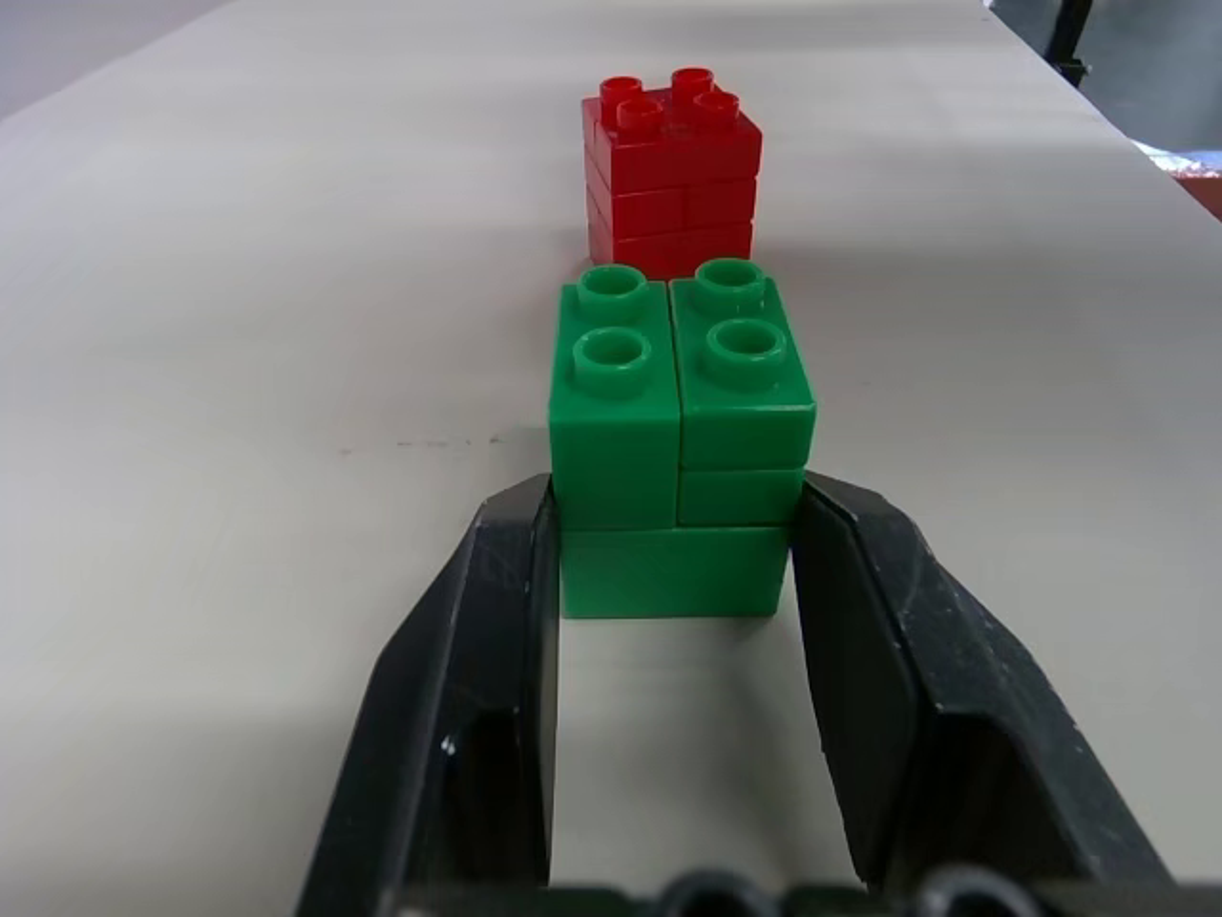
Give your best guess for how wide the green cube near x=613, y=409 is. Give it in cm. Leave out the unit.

1.5

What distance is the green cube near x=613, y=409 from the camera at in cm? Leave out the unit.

9.1

